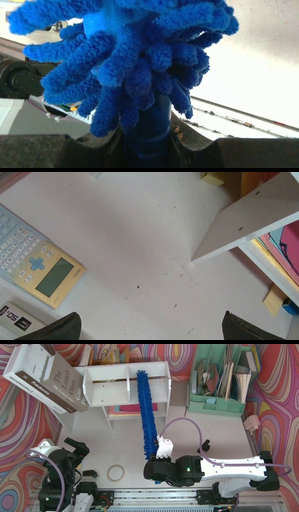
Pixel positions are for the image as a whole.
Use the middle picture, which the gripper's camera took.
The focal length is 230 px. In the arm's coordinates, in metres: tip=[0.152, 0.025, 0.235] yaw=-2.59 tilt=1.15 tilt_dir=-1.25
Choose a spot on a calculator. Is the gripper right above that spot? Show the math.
Calculator: at (26, 258)
Going straight down, the gripper lands at: (84, 330)
Error right in the picture ~ -0.088 m
Error up in the picture ~ 0.096 m
Picture right, in the arm's axes = (cos(yaw), sin(yaw)) = (cos(-2.59), sin(-2.59)) = (-0.852, -0.524)
Picture up, in the arm's axes = (-sin(yaw), cos(yaw)) = (0.524, -0.852)
Move = error right * picture right + error up * picture up = -0.088 * (-0.852, -0.524) + 0.096 * (0.524, -0.852) = (0.125, -0.036) m
Goal = tip + move = (0.152, 0.025) + (0.125, -0.036) = (0.277, -0.011) m
Length of the move = sqrt(0.125**2 + (-0.036)**2) = 0.130 m
Lined up (within 0.02 m)? 0.130 >= 0.02, so no
